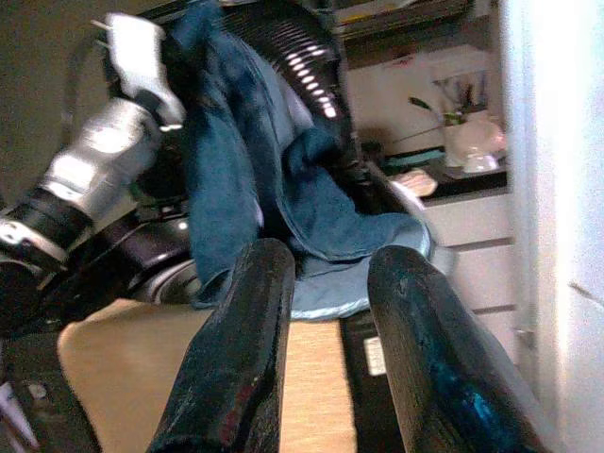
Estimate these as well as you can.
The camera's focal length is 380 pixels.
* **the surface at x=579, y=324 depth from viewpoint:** 27.3 cm.
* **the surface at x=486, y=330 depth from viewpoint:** 6.6 cm.
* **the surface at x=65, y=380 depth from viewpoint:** 48.0 cm.
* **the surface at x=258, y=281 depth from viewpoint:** 7.6 cm.
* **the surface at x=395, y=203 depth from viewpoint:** 50.4 cm.
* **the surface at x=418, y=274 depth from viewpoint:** 7.9 cm.
